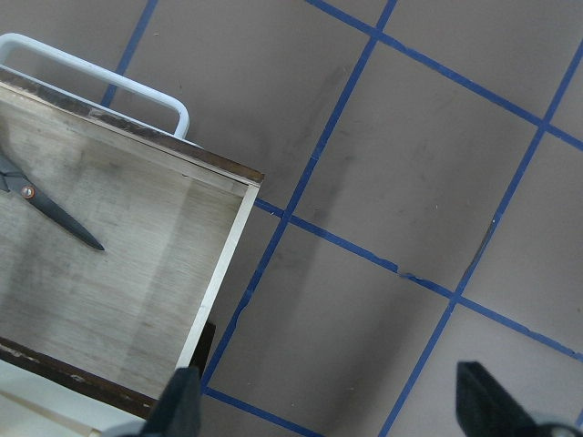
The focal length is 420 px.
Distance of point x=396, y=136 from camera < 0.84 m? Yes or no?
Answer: Yes
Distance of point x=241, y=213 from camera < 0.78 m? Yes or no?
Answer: Yes
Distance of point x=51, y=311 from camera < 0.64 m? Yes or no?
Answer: Yes
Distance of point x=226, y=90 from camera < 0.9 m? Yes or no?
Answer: Yes
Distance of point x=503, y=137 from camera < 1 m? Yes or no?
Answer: Yes
